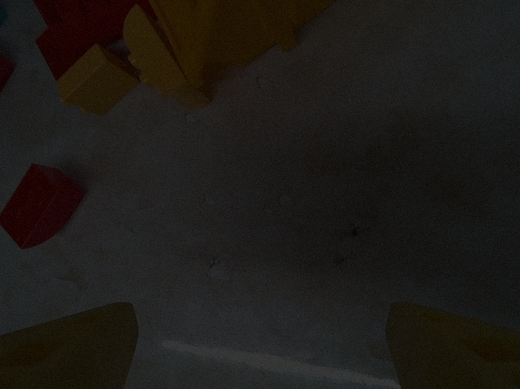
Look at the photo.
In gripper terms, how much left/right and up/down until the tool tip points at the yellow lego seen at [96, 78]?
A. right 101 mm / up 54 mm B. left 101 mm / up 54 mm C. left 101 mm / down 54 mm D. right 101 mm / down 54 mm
B
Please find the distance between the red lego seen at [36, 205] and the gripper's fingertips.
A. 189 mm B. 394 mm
A
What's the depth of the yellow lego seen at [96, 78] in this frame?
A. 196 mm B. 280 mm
A
